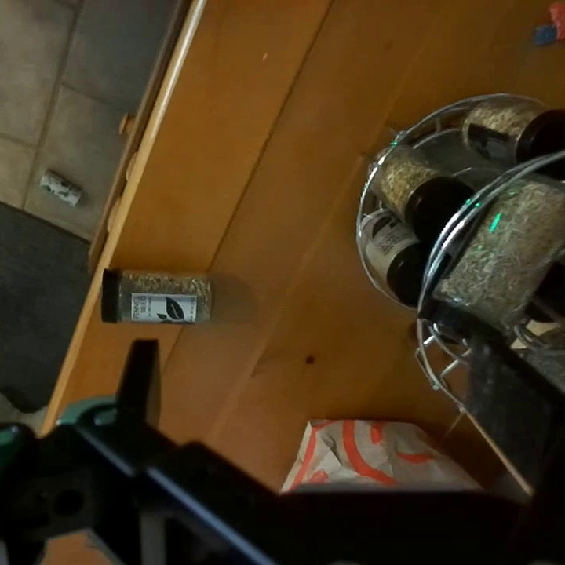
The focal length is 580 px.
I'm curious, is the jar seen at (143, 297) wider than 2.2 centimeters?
yes
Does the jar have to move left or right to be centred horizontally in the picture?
right
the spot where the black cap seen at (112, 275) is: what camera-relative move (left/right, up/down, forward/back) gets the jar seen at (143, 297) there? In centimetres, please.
2.6 to the left / 1.7 up / 0.8 forward
